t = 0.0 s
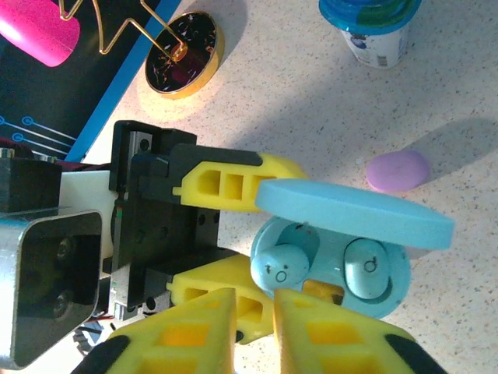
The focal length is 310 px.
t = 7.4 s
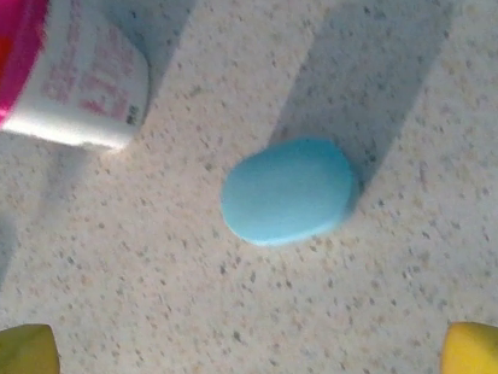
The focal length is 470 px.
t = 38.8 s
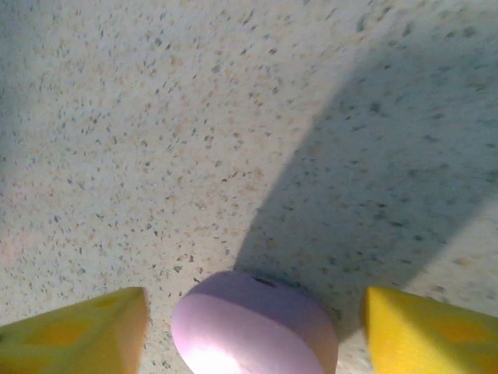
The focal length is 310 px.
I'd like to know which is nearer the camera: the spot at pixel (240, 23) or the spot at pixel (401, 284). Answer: The spot at pixel (401, 284).
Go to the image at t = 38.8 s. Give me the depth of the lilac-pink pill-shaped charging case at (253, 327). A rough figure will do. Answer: Around 9 cm.
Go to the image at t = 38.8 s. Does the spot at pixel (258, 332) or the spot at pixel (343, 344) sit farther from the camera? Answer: The spot at pixel (343, 344).
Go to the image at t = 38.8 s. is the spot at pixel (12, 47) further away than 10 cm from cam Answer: Yep.
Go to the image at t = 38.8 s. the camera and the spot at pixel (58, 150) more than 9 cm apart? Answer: Yep.
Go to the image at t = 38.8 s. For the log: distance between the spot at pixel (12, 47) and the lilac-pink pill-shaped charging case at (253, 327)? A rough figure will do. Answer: Around 25 cm.
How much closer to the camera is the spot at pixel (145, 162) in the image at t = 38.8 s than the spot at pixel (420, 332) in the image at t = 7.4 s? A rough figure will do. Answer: 3 cm.
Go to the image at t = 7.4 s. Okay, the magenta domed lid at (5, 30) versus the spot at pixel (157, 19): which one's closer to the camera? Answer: The magenta domed lid at (5, 30).
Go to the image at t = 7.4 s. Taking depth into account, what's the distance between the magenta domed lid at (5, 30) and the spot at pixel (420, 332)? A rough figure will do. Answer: Around 20 cm.
